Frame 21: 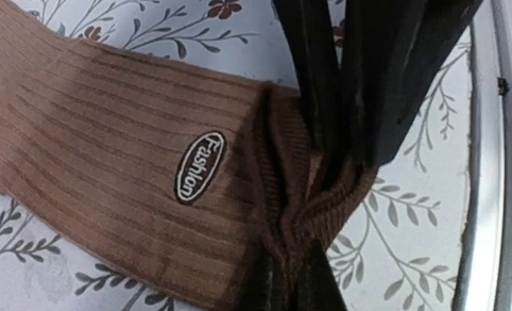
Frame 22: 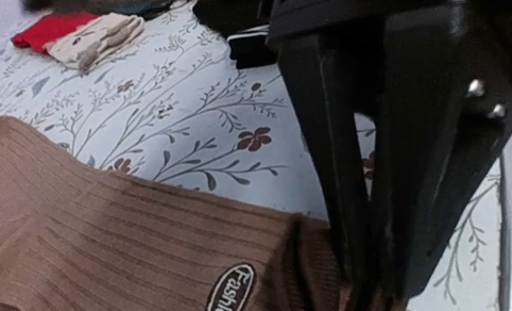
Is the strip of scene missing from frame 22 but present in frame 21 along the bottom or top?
bottom

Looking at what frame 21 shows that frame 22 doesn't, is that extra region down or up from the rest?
down

